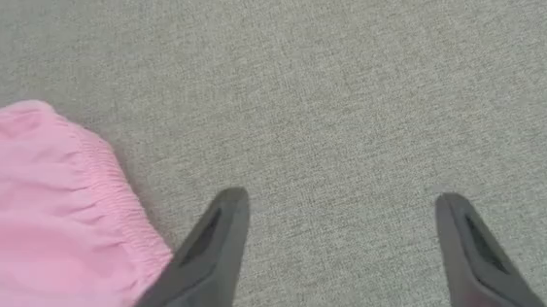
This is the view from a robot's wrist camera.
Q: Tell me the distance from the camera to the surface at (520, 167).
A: 18.0 centimetres
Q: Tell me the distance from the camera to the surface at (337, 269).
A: 18.4 centimetres
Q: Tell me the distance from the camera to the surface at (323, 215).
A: 19.5 centimetres
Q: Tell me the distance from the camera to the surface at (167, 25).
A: 27.6 centimetres
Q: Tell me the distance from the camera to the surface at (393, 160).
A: 19.6 centimetres
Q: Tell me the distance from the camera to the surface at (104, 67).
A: 27.5 centimetres
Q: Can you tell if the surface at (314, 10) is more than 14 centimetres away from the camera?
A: Yes
